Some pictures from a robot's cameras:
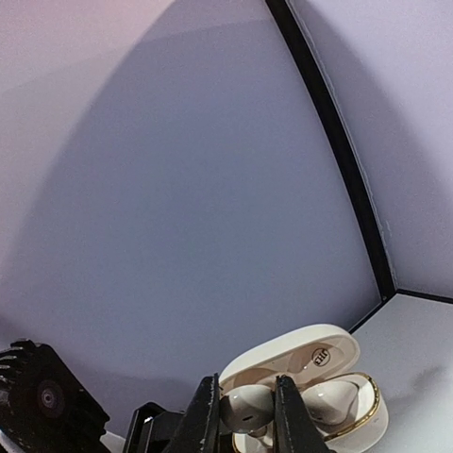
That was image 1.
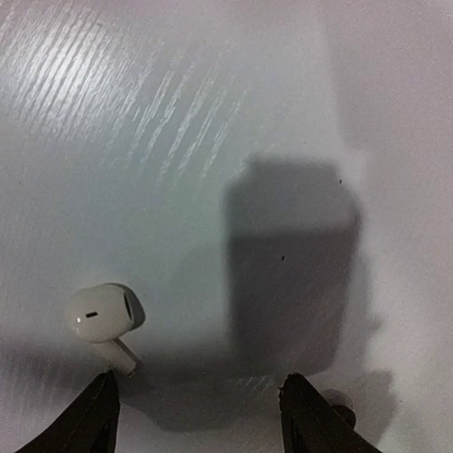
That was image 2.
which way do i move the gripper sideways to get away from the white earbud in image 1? left
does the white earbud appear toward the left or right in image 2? left
